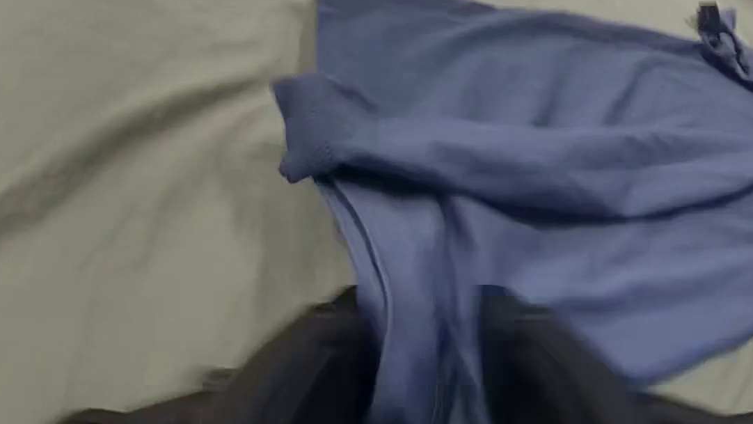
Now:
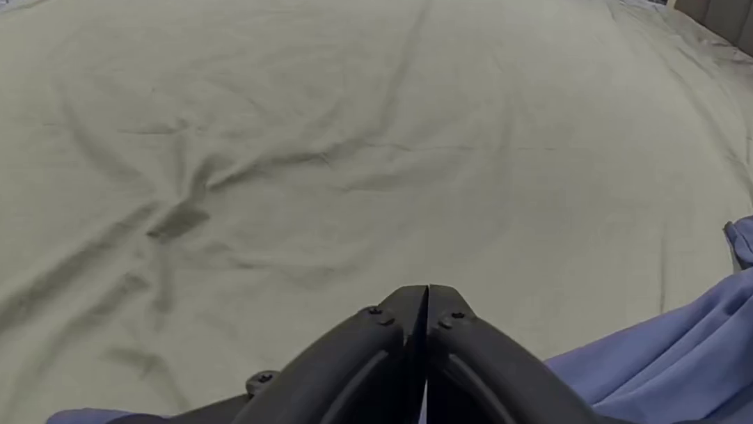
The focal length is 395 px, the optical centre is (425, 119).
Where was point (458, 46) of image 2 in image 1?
out of view
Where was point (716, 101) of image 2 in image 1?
[752, 26]
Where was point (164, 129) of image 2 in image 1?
out of view
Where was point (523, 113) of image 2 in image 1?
out of view
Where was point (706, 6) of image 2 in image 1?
out of view
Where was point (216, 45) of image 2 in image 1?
out of view
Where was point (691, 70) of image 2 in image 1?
out of view
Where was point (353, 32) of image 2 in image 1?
out of view
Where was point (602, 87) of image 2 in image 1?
out of view
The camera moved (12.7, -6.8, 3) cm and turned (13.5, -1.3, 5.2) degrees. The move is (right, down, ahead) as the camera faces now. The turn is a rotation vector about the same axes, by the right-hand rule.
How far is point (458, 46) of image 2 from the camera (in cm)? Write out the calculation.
Same point in image 1: out of view, so can't triangulate
Estimated depth ≈ 55.4 cm
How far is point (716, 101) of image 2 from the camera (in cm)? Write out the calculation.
Same point in image 1: (752, 26)
Lens distortion: too large to triangulate
Estimated depth ≈ 57.3 cm
